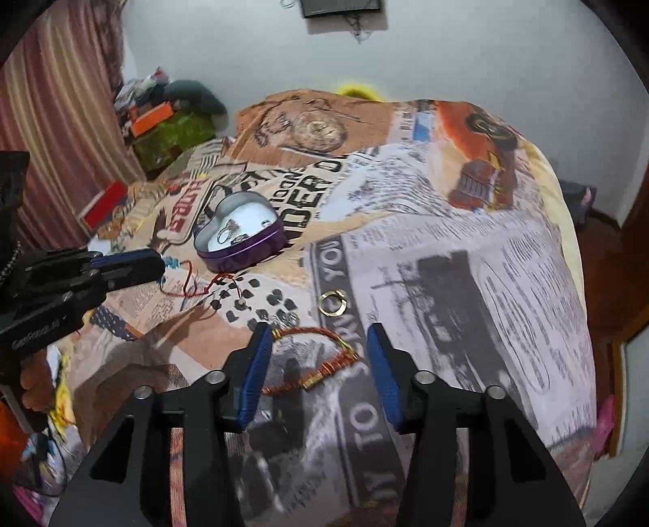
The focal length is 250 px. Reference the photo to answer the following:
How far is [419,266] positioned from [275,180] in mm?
235

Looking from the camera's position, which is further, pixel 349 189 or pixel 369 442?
pixel 349 189

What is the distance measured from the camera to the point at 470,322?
163 mm

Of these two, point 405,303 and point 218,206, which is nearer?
point 405,303

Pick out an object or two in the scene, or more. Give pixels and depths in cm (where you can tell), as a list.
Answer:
- bed (466, 283): 18.6 cm
- orange braided bangle (320, 357)
- red cord bracelet (190, 285)
- gold ring (333, 303)

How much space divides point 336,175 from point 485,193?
0.785 feet

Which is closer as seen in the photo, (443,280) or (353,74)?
(443,280)

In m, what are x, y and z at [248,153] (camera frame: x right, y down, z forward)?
(-0.155, -0.264, 0.519)

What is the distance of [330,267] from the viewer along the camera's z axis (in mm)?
194

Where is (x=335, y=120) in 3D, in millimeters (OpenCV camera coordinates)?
(47, -366, 545)

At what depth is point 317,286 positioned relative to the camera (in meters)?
0.19

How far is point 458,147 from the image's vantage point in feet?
1.43

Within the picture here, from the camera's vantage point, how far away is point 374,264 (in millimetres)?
197

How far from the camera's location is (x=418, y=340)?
0.15 metres

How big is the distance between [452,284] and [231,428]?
0.19 m

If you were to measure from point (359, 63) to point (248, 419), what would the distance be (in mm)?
1443

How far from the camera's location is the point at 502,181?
35.5 cm

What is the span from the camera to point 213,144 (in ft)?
3.12
